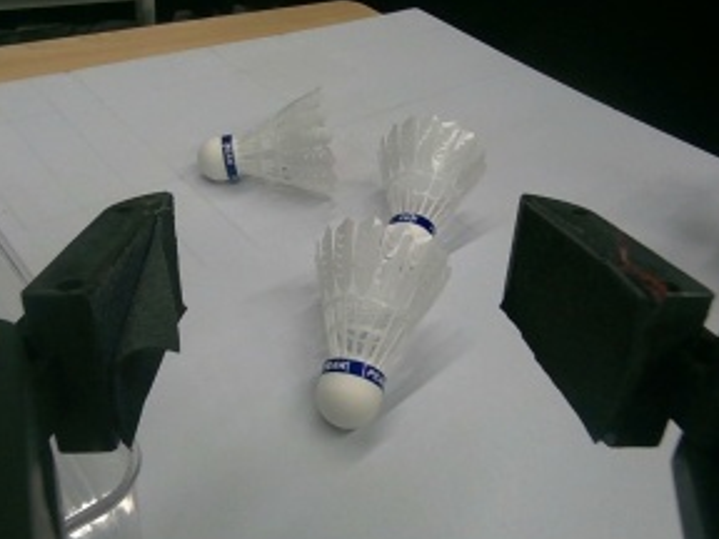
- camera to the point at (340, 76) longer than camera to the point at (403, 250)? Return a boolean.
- true
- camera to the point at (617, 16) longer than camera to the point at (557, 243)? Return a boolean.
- true
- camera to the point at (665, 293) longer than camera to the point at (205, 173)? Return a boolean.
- false
